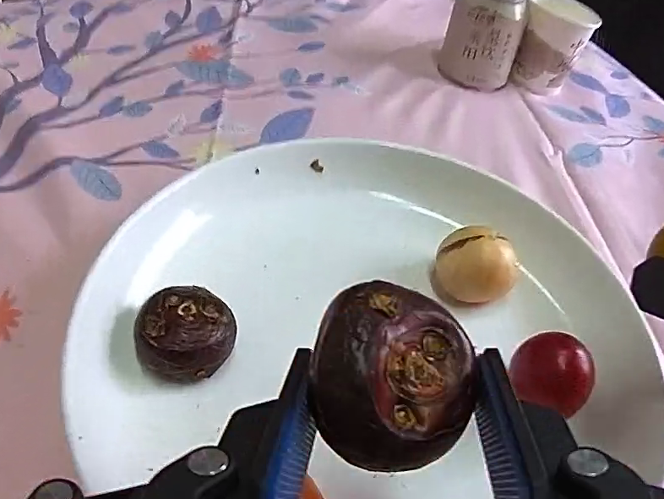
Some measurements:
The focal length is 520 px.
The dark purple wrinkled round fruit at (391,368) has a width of 4 centimetres.
